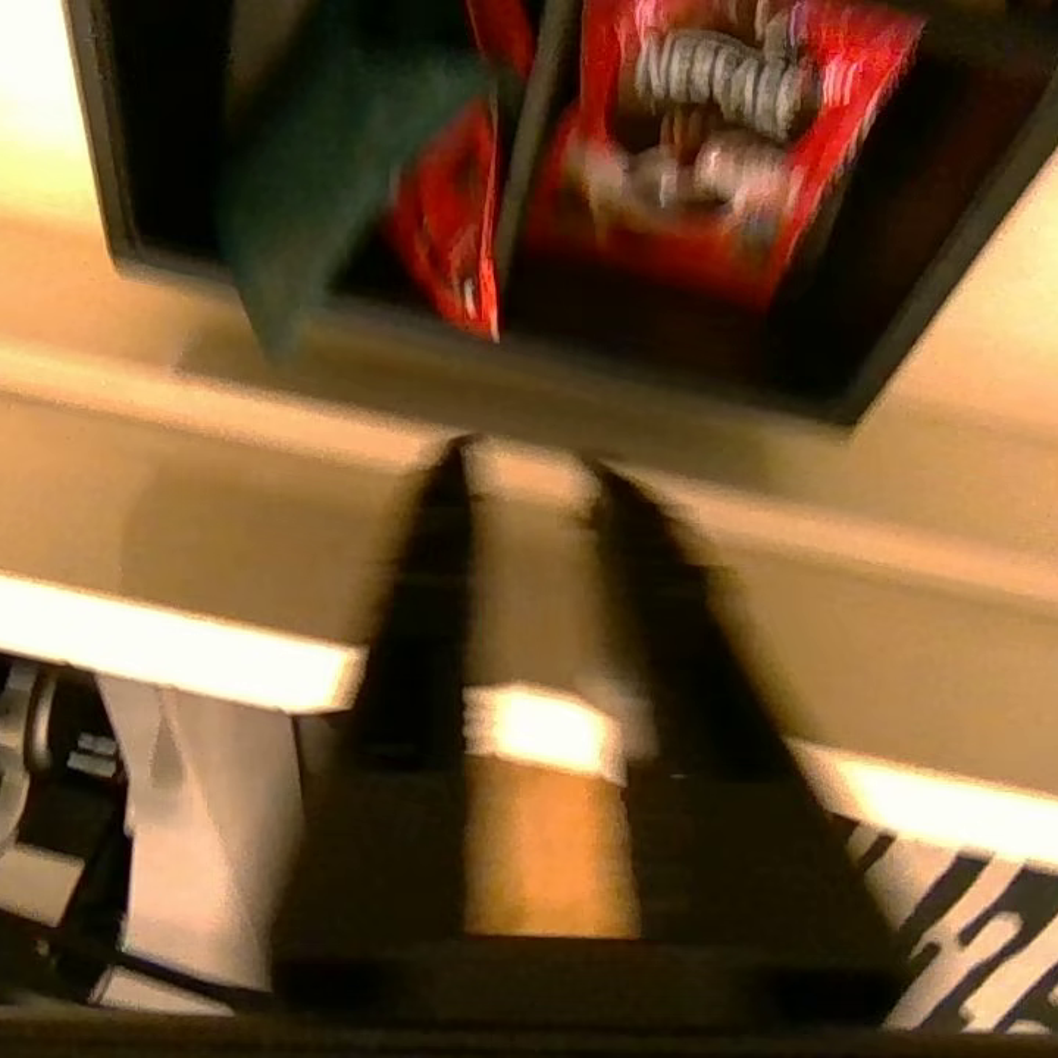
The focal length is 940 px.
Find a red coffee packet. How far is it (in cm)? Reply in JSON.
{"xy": [731, 85], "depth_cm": 19.4}
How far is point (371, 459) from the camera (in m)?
0.215
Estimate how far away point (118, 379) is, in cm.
21.6
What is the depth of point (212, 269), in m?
0.206
